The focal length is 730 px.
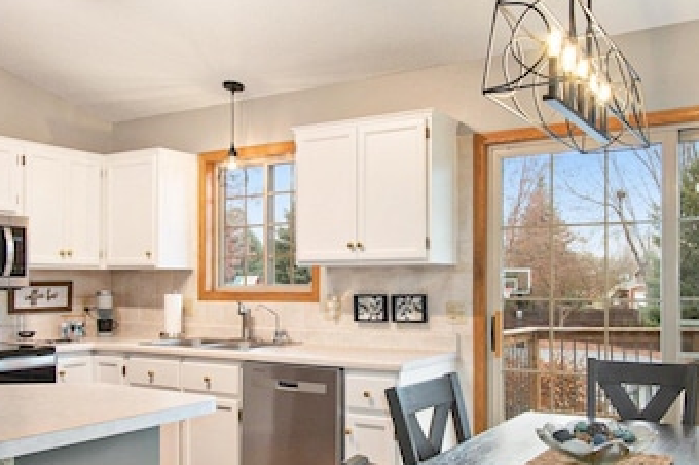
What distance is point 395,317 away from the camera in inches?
162

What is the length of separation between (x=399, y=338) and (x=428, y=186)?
0.94 meters

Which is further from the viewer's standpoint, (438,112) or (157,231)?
(157,231)

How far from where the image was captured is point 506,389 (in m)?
3.80

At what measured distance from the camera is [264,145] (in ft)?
15.4

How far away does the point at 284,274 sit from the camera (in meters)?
4.68

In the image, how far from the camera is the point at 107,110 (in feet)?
17.3

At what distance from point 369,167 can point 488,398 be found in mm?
1372

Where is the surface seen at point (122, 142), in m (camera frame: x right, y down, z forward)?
(-1.66, -0.65, 5.43)

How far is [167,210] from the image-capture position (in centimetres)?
479

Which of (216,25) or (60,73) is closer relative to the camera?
(216,25)

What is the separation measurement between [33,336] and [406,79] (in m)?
2.86

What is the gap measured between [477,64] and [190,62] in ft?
5.60

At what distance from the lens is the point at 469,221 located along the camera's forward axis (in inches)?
154

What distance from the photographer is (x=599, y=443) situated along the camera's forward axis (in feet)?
6.46

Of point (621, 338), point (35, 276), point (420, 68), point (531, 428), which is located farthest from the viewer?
point (35, 276)

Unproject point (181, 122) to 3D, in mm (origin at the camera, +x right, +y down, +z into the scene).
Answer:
(-1155, -755, 5113)

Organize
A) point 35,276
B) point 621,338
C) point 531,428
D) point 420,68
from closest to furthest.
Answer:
point 531,428, point 621,338, point 420,68, point 35,276

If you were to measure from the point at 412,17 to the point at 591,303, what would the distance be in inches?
65.1

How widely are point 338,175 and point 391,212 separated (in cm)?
40

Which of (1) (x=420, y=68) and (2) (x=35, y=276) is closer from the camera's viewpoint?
(1) (x=420, y=68)

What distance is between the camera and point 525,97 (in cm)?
377

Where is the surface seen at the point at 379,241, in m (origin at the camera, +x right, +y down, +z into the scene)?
(0.16, 0.05, 3.82)
